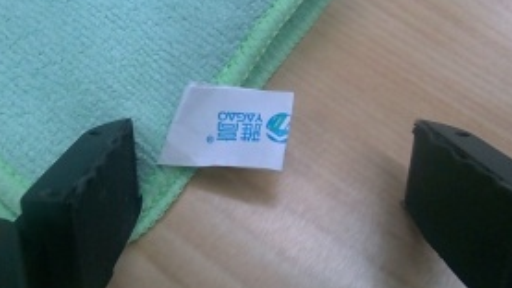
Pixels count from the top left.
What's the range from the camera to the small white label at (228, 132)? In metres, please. approx. 0.104 metres
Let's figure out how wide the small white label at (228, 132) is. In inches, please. approx. 1.1 inches
